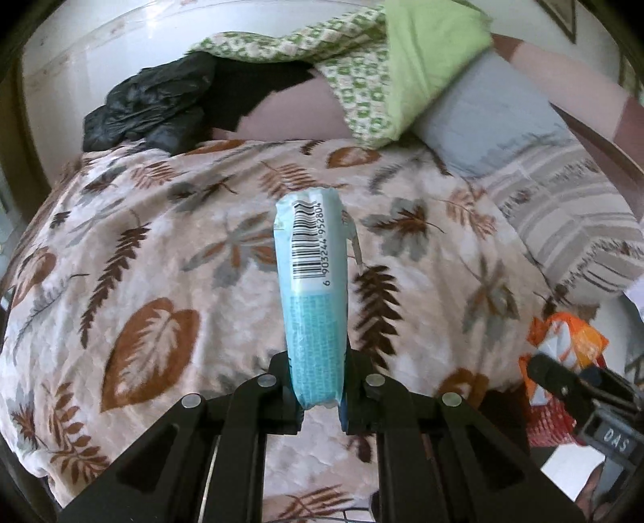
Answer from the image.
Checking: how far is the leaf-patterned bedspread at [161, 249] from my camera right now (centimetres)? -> 30.0
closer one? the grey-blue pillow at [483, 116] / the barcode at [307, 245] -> barcode
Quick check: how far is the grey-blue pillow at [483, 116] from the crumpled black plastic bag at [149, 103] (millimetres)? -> 851
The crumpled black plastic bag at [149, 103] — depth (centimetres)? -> 41.9
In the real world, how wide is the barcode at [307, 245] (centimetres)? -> 1.1
